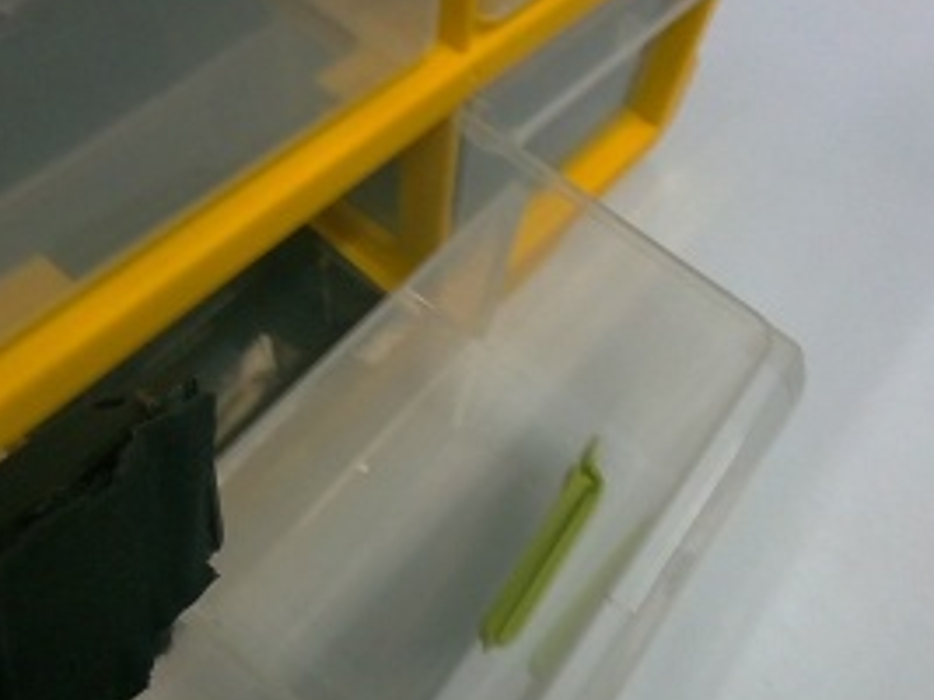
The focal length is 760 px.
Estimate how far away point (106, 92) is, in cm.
10.4
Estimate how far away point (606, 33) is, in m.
0.202
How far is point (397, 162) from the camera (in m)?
0.205
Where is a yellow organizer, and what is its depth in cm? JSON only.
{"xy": [232, 218], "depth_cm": 13.5}
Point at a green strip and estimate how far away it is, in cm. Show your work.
Location: (540, 544)
Edges: (492, 646), (597, 464)
Apparent span = √((597 - 492)² + (646 - 464)²) = 210 px
Physical span ≈ 5.8 cm
Distance from the camera = focal length · physical span / apparent span = 760 · 5.8 / 210 = 21.0 cm
